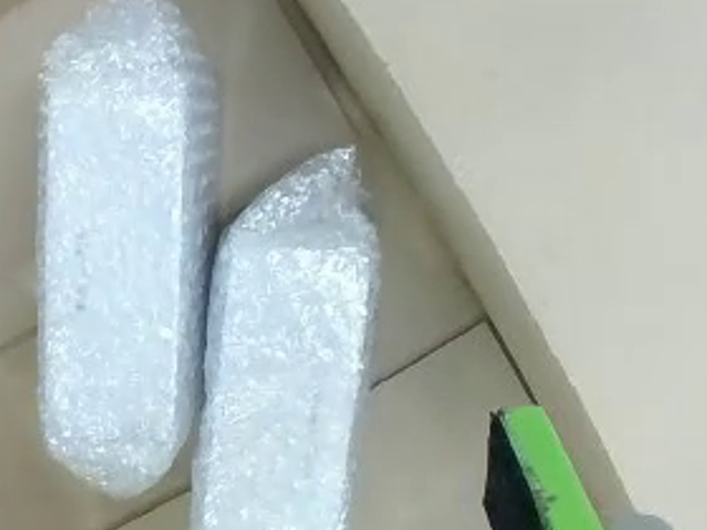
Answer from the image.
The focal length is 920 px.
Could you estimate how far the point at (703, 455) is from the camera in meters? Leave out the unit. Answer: 0.290
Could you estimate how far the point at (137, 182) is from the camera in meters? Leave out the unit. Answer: 0.294
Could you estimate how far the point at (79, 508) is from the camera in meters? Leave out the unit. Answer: 0.385
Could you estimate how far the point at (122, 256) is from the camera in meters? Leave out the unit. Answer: 0.297
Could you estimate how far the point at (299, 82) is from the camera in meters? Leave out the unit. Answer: 0.365
